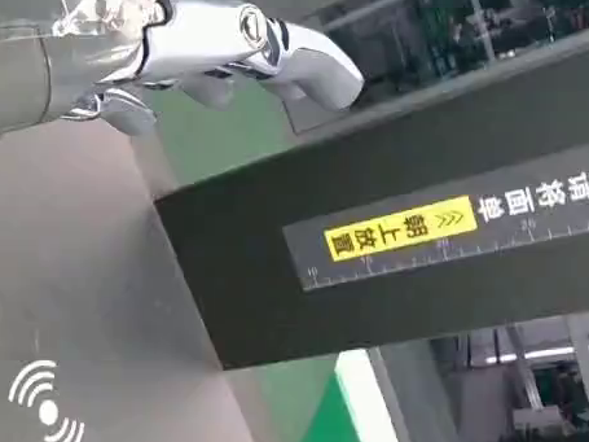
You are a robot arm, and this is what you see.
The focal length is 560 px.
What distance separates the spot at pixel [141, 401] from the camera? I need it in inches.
13.8 in
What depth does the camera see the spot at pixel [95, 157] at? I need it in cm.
37.8 cm
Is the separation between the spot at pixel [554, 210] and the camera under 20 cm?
no
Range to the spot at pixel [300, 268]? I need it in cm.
39.4 cm
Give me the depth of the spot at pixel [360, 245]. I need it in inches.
14.8 in
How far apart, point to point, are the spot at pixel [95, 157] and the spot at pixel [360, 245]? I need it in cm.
19.3 cm
